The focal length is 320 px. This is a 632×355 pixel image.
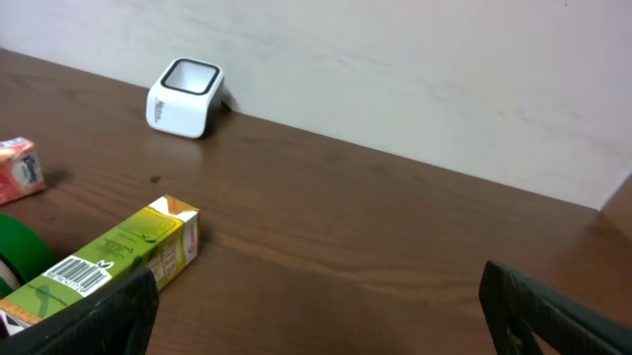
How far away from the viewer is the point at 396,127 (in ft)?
1.985

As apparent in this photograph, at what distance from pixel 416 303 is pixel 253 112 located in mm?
448

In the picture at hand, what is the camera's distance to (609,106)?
1.803ft

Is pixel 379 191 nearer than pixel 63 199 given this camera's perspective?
No

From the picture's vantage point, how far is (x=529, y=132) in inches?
22.97

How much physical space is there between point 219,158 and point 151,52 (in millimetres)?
285

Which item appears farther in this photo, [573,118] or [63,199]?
[573,118]

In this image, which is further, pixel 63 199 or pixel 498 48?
pixel 498 48

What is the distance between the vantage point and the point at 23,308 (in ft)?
0.574

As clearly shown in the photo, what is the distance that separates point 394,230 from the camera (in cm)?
41.5

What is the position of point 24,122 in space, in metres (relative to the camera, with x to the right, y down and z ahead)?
(-0.382, -0.070, 0.420)

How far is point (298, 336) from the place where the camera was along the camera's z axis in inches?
10.18

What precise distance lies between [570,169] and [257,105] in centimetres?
61.2

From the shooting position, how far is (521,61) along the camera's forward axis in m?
0.530

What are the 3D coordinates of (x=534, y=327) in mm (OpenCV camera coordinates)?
(52, 35, 74)

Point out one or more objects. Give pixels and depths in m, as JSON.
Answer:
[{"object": "carton", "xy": [119, 257], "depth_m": 0.214}, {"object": "barcode", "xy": [78, 273], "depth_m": 0.197}]

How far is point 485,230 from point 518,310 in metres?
0.443

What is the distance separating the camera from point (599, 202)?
2.086ft
